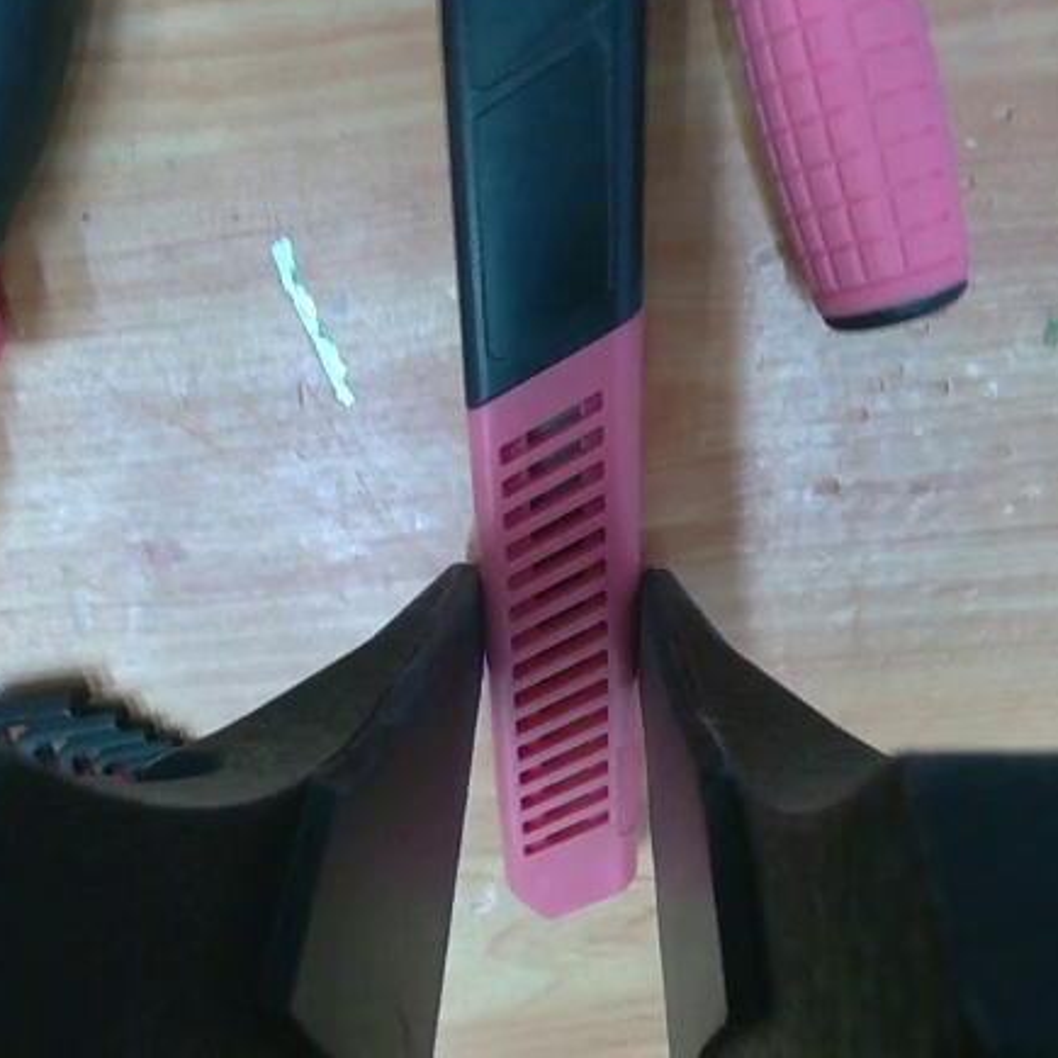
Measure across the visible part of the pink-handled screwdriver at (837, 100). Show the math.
True span ≈ 2.1 cm
Opposite edges: (760, 117), (938, 79)
Span in the image = √((938 - 760)² + (117 - 79)²) = 182 px
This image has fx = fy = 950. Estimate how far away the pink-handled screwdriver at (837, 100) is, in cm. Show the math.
Distance = focal length · true span / span in the image = 950 · 2.1 / 182 = 11.0 cm
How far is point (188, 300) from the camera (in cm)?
14.0
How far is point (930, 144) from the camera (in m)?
0.109
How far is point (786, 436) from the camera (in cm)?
14.2
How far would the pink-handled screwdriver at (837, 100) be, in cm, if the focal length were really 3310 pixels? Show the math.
Distance = focal length · true span / span in the image = 3310 · 2.1 / 182 = 38.2 cm
